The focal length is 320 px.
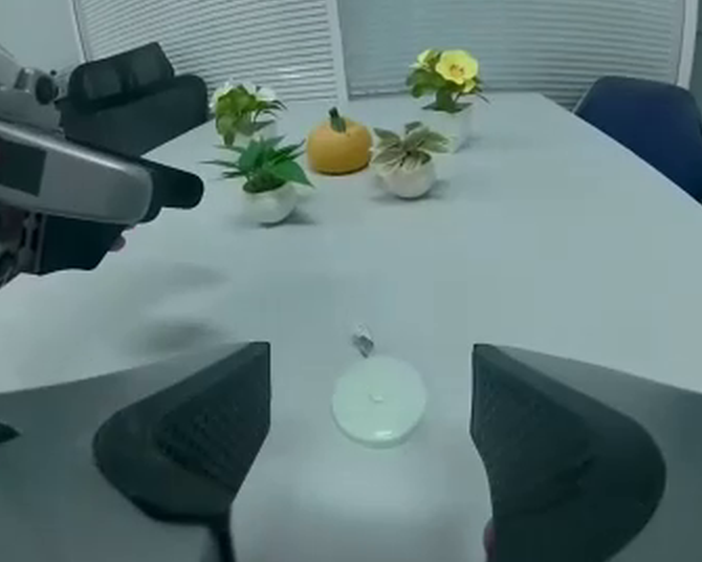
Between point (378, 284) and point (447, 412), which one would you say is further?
point (378, 284)

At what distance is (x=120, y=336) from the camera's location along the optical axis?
0.793ft

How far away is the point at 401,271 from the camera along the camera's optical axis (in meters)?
0.268

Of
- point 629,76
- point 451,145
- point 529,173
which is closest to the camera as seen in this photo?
point 529,173

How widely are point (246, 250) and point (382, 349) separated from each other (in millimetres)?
179

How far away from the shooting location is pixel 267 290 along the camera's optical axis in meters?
0.271

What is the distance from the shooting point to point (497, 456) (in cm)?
8.4

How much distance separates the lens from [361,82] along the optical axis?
828mm

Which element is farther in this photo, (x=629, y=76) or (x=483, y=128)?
(x=629, y=76)

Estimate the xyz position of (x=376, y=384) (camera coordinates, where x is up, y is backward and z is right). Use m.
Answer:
(-0.060, -0.187, 0.014)

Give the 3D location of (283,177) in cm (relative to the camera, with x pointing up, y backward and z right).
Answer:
(9.8, -29.0, -6.6)

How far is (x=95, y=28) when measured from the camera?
78.6cm

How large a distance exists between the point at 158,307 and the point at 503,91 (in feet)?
3.234

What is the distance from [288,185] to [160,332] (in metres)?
0.189

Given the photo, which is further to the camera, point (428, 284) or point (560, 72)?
point (560, 72)

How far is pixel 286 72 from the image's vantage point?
2.695 ft

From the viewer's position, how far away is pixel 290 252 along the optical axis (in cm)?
30.6

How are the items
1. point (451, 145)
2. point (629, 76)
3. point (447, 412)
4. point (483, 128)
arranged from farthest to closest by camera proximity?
point (629, 76), point (483, 128), point (451, 145), point (447, 412)

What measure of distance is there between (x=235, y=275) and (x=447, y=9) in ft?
2.910

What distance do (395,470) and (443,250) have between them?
18.4 cm

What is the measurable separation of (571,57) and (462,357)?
3.231 feet

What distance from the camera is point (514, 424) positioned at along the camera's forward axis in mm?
76

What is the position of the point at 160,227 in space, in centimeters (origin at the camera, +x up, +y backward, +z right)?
(5.8, -37.4, -24.7)
